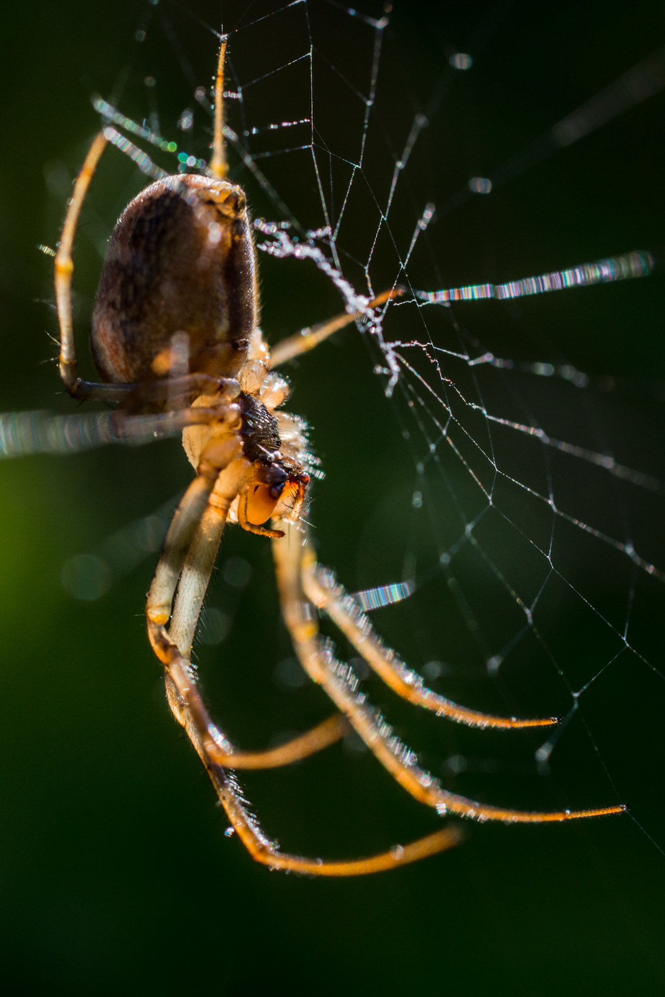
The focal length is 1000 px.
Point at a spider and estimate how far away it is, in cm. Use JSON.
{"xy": [240, 479], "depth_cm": 2.6}
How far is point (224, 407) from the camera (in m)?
0.025
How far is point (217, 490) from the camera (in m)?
0.026
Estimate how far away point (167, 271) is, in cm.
2.3
